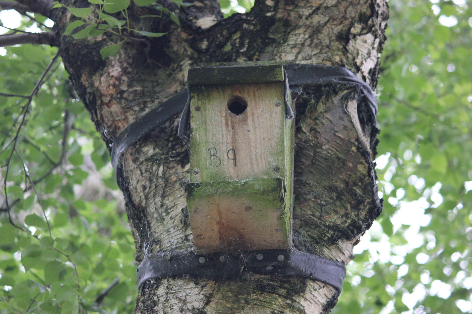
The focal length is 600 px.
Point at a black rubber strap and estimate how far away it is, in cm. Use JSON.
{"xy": [183, 101], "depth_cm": 89.2}
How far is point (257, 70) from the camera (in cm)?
78.4
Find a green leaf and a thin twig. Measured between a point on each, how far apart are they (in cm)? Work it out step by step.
Green leaf: at (151, 34), depth ≈ 90.2 cm
Thin twig: at (19, 130), depth ≈ 108.6 cm
Offset in the image plane ≈ 30.1 cm
Depth offset = 108.6 - 90.2 = 18.4 cm
Total distance = √(offset in the image plane² + depth offset²) = √(30.1² + 18.4²) = 35.3 cm
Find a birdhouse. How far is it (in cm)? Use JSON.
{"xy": [241, 159], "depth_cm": 76.2}
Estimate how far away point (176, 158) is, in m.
0.883
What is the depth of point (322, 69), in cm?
89.7
